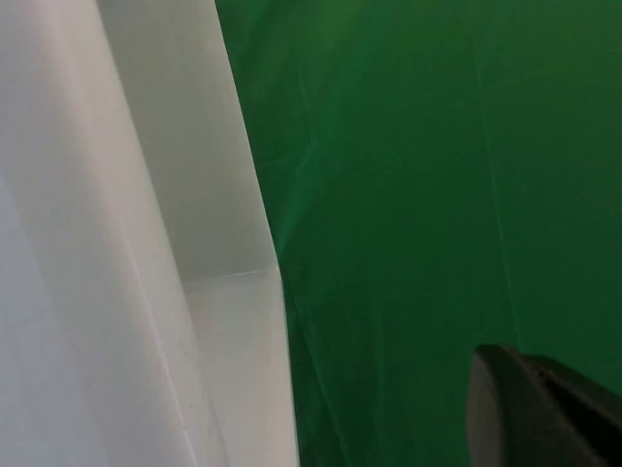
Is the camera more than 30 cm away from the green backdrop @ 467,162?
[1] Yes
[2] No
1
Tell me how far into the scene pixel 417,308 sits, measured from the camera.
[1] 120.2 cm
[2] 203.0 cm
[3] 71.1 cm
3
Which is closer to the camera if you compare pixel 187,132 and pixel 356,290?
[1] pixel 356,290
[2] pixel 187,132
2
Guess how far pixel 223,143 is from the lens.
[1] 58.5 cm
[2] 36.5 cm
1
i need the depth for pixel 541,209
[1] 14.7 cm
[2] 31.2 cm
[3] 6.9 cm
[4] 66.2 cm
4
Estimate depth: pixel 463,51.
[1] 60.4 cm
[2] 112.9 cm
1
